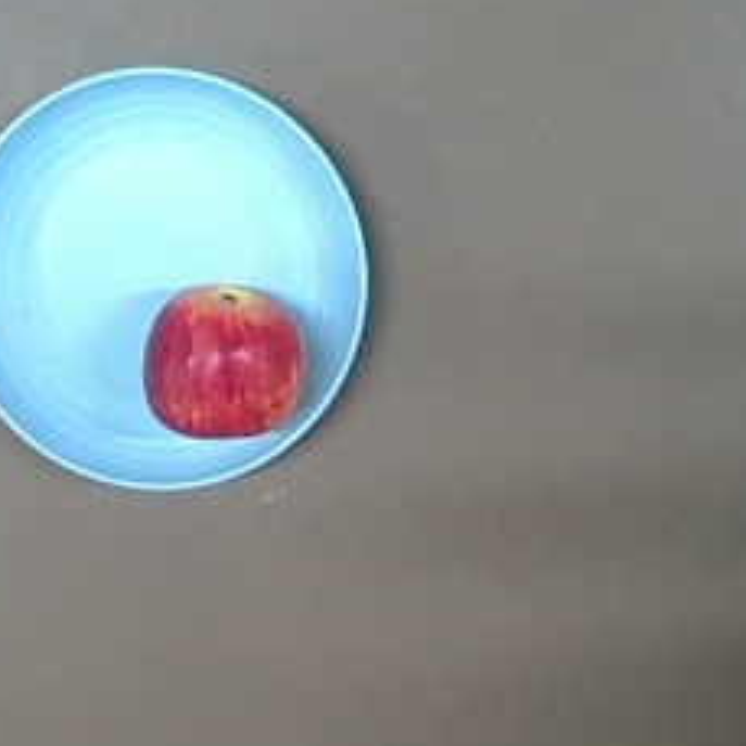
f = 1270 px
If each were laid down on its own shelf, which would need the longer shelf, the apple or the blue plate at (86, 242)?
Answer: The blue plate.
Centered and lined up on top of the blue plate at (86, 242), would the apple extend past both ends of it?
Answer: No.
